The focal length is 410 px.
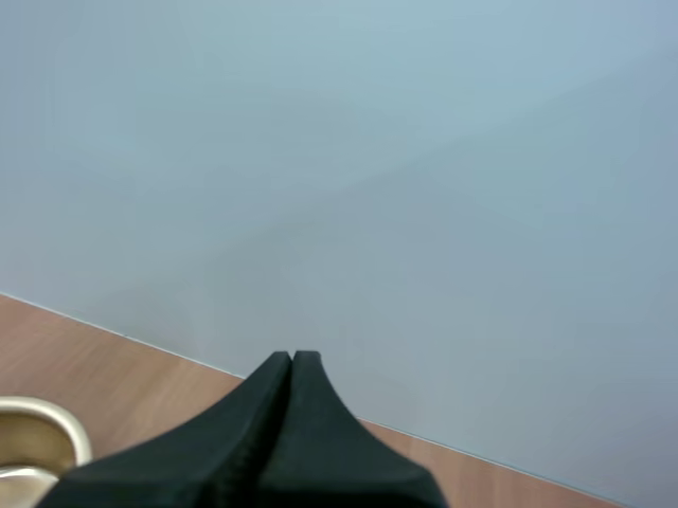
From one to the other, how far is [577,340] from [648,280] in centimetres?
6.7

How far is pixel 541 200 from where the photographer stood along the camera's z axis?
0.882ft

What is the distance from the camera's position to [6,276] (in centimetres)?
47.3

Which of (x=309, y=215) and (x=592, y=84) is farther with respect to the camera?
(x=309, y=215)

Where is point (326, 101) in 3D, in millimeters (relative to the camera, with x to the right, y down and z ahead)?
(-10, -104, 271)

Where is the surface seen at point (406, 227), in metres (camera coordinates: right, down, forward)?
(0.048, -0.023, 0.304)

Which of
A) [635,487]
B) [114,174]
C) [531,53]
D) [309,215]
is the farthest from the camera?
[635,487]

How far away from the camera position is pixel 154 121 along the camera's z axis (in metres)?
0.31

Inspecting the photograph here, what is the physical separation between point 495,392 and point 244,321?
0.24 meters

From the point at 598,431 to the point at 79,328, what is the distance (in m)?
0.55

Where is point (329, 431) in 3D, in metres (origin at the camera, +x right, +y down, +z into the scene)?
(-0.002, 0.030, 0.072)

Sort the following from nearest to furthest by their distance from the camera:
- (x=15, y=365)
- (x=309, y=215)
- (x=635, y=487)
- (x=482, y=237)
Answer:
(x=482, y=237) → (x=309, y=215) → (x=635, y=487) → (x=15, y=365)

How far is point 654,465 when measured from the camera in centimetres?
35.6

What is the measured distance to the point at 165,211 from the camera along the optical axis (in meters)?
0.36

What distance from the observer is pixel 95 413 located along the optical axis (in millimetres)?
392

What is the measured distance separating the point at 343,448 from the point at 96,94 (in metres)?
0.35

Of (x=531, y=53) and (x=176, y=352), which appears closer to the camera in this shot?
(x=531, y=53)

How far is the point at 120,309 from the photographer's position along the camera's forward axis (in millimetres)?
447

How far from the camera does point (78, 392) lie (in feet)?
1.34

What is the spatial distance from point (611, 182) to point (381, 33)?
0.552 feet

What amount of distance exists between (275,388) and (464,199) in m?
0.23

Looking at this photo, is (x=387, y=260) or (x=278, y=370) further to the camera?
(x=387, y=260)

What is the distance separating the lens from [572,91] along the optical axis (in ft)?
0.77
